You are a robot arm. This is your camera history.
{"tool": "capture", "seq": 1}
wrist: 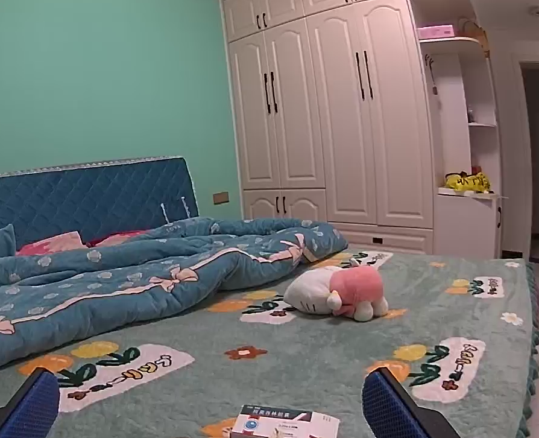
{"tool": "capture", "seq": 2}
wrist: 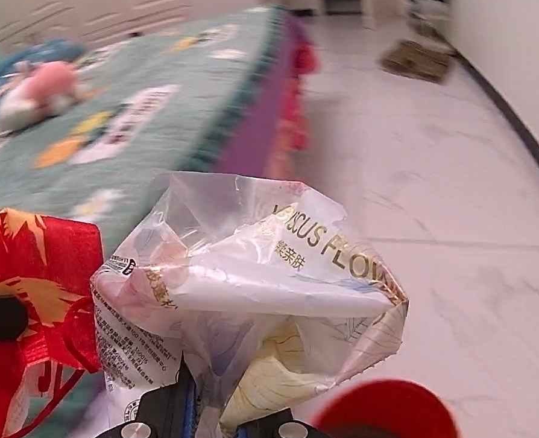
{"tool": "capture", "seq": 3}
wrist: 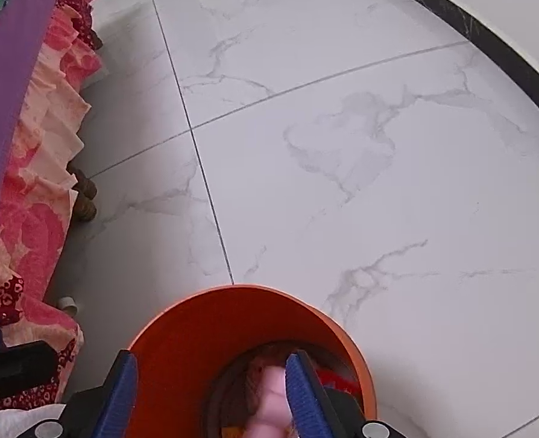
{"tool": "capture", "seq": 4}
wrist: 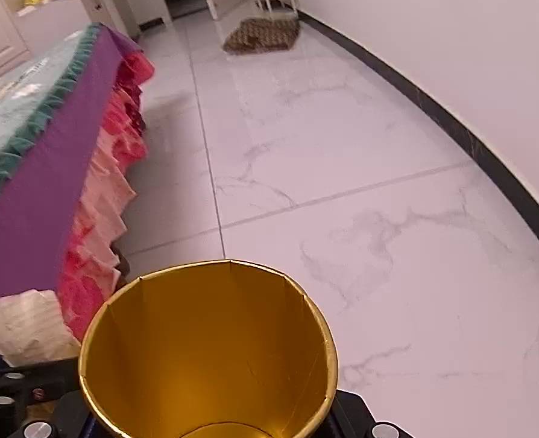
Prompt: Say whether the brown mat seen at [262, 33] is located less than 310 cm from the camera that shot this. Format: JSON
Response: {"answer": true}

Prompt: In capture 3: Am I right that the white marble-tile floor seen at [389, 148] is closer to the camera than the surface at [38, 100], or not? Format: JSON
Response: {"answer": false}

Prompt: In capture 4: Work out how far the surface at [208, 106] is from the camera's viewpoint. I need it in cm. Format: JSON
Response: {"answer_cm": 155}

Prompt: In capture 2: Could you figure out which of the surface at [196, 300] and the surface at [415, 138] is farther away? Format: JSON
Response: {"answer": "surface at [415, 138]"}

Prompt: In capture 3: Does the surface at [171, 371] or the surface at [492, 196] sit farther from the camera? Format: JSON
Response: {"answer": "surface at [492, 196]"}

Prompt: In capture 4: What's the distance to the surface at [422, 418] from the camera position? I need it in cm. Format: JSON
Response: {"answer_cm": 57}

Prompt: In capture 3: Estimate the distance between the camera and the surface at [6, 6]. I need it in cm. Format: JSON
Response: {"answer_cm": 53}

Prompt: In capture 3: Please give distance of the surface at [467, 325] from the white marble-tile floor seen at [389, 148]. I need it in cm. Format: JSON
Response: {"answer_cm": 36}

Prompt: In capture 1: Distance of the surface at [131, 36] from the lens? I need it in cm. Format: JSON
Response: {"answer_cm": 235}

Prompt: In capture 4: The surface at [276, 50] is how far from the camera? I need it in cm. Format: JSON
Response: {"answer_cm": 189}

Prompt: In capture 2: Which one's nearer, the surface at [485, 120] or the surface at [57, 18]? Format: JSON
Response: {"answer": "surface at [485, 120]"}

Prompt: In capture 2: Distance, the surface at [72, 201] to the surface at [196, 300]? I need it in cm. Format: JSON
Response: {"answer_cm": 41}

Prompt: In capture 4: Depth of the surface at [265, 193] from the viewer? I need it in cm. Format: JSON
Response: {"answer_cm": 106}

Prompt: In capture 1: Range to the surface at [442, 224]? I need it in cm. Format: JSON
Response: {"answer_cm": 220}

